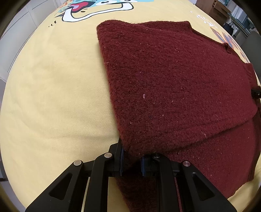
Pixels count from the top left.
| the dark red knitted garment near <171, 85>–the yellow printed cloth near <53, 97> distance | 0.133 m. |
| the surface at <72, 34> depth (from camera) | 0.117 m. |
| the dark red knitted garment near <171, 85> range from camera | 0.094 m. |
| the yellow printed cloth near <53, 97> camera range | 0.093 m. |
